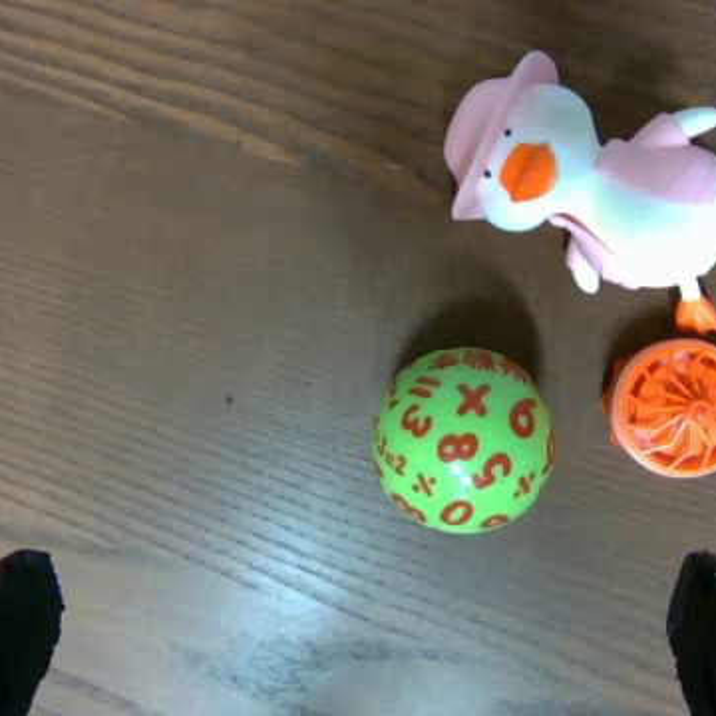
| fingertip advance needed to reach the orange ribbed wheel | 136 mm |
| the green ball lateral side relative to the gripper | Right |
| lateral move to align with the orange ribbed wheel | Right: 121 mm |
